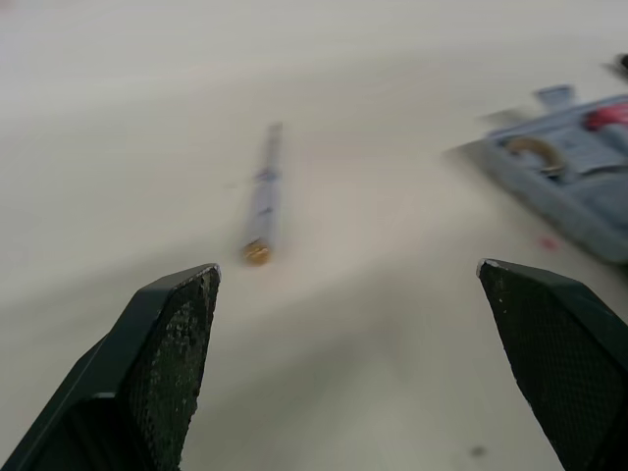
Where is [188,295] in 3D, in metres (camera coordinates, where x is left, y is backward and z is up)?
(0.027, -0.081, -0.012)

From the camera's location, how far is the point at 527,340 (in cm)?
8.3

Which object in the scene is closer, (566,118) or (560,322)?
(560,322)

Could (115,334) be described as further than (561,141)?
No

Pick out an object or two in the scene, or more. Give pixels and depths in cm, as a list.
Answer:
- thin screwdriver (263, 206): 19.7 cm

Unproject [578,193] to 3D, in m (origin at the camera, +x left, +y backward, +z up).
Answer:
(-0.154, -0.236, 0.028)

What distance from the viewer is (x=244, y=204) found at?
0.197 m

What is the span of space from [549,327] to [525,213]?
171mm

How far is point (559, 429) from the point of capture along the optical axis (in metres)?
0.072

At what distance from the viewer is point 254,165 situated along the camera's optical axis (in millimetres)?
218

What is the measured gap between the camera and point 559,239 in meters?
0.216

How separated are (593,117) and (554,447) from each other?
1.042 feet

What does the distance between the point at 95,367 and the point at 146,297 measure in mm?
16

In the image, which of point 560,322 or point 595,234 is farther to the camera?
point 595,234

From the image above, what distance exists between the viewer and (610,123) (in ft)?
0.986

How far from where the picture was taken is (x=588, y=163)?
262 millimetres

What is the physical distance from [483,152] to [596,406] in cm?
22.3

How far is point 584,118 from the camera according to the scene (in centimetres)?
30.9
